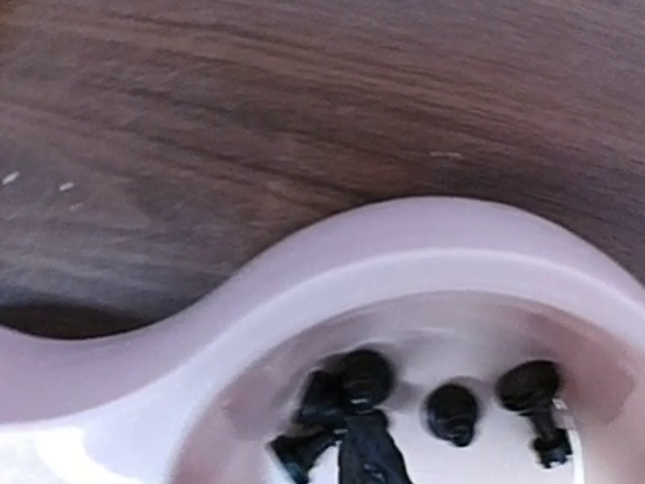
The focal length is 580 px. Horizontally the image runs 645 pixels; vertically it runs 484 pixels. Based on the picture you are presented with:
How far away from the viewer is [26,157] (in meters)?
0.165

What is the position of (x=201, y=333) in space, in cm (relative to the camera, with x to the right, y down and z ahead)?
(-2.5, 1.8, 11.4)

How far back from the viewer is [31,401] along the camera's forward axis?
12.0cm

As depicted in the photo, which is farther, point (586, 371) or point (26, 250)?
point (26, 250)

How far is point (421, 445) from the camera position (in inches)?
5.91

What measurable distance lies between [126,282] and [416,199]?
86 millimetres

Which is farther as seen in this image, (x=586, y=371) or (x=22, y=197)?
(x=22, y=197)

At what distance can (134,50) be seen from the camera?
16.3 cm

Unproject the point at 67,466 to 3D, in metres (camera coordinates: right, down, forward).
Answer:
(-0.056, 0.048, 0.110)

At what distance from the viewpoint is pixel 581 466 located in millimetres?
143

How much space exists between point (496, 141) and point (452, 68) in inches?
0.95

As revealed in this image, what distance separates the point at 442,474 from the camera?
0.490ft

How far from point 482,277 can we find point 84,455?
0.294 feet

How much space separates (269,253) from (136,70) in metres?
0.069

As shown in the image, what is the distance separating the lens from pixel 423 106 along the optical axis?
156 mm

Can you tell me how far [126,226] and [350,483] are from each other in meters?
0.107

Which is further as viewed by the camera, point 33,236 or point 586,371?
point 33,236

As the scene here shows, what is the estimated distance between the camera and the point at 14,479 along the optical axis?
0.366 feet

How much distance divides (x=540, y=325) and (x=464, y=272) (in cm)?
4.8

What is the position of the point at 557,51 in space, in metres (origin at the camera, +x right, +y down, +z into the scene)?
(0.068, -0.056, 0.152)

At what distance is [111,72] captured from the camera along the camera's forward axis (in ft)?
0.535
